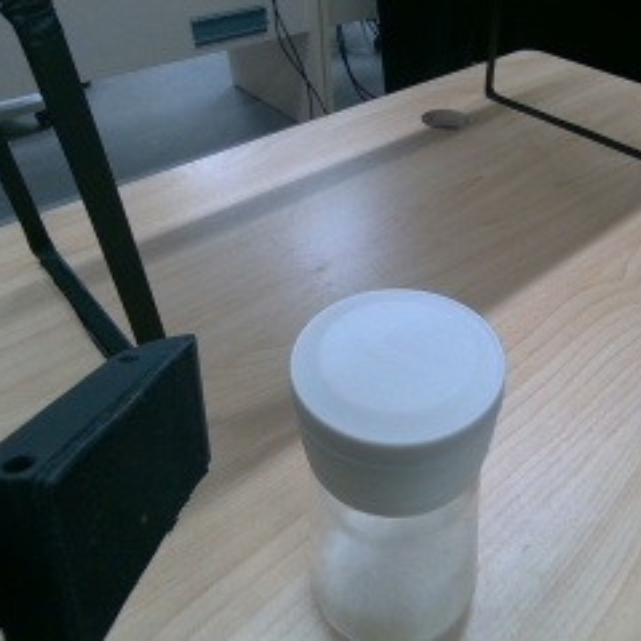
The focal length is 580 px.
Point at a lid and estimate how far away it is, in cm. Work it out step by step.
Pixel: (399, 367)
Edge pixels: (397, 289), (397, 514)
Size in the image = 514 − 289 = 225 px
Real size ≈ 7.2 cm
Depth = focal length × real size / size in the image = 580 × 7.2 / 225 = 18.6 cm
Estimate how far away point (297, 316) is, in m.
0.420
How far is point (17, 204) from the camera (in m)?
0.389
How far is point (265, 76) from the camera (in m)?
2.094
